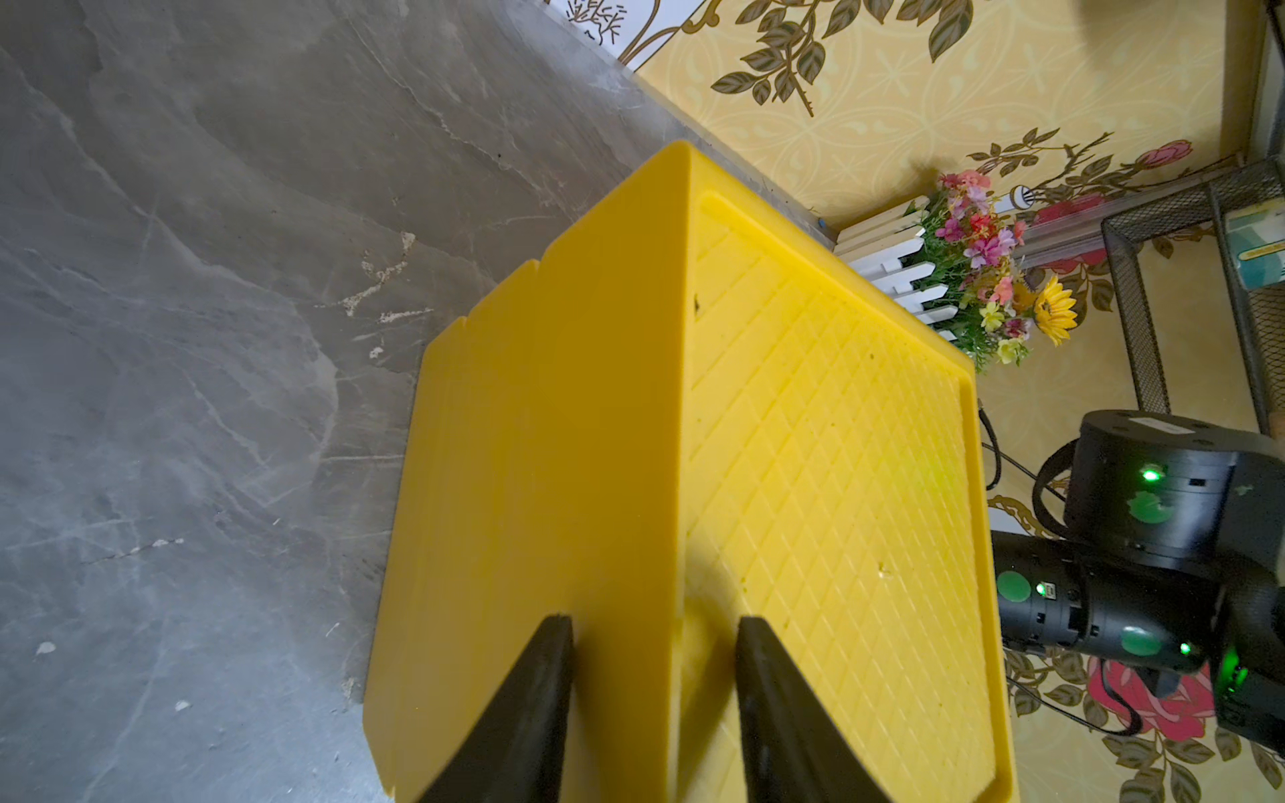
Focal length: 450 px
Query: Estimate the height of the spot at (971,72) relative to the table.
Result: 19.5 centimetres
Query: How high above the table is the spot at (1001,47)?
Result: 21.9 centimetres
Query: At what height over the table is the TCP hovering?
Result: 20.4 centimetres
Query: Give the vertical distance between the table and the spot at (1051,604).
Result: 22.6 centimetres
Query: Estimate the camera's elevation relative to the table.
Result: 28.4 centimetres
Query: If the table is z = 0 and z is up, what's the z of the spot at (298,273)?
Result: 0.0 centimetres
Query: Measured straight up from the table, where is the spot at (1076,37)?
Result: 26.4 centimetres
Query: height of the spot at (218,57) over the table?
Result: 0.0 centimetres
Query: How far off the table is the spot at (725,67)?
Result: 4.4 centimetres
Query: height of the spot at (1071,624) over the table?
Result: 23.2 centimetres
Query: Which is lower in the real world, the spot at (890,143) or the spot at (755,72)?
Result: The spot at (755,72)
